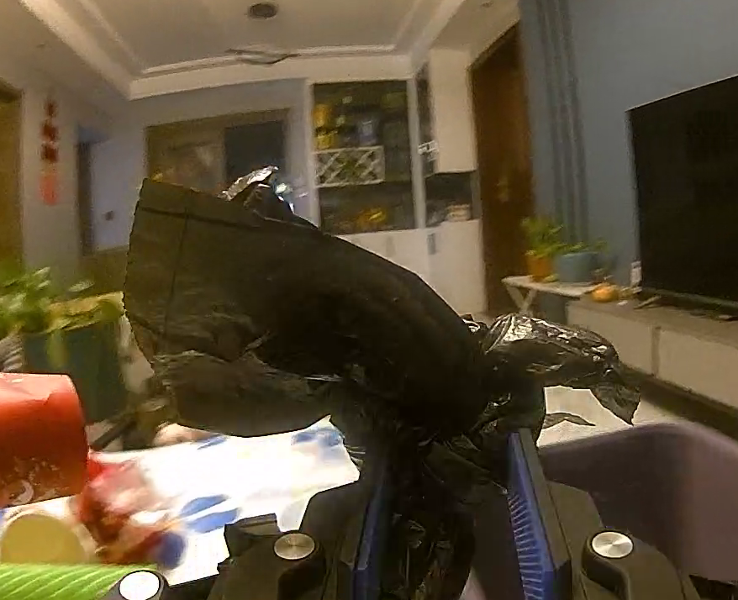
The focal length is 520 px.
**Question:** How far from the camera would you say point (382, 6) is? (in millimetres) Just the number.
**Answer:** 3784

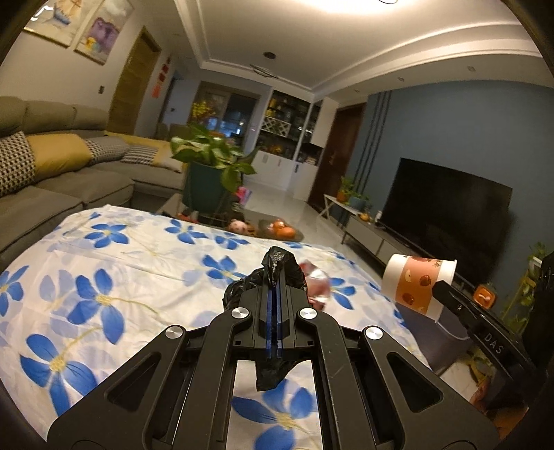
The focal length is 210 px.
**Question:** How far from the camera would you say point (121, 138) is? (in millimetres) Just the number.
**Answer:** 1680

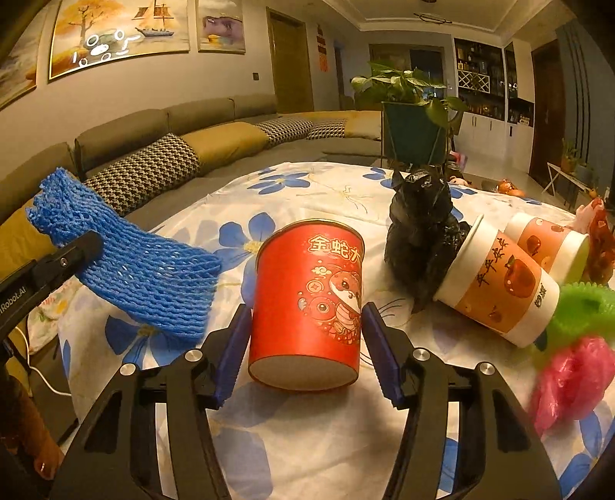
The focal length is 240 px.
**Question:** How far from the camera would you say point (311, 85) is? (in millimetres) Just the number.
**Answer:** 2923

